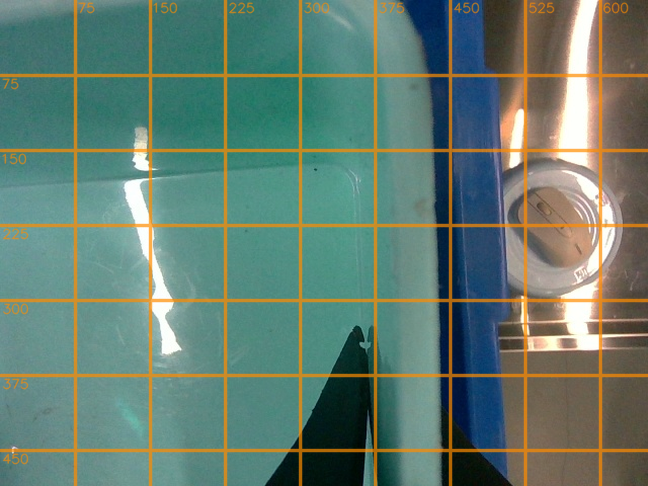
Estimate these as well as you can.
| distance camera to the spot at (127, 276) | 6.0 inches |
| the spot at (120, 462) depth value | 6.2 inches |
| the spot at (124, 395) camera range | 6.2 inches |
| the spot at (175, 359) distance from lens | 6.1 inches |
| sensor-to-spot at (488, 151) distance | 6.8 inches |
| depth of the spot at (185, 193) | 5.7 inches |
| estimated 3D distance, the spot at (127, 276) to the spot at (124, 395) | 1.9 inches |
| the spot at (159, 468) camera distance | 6.2 inches |
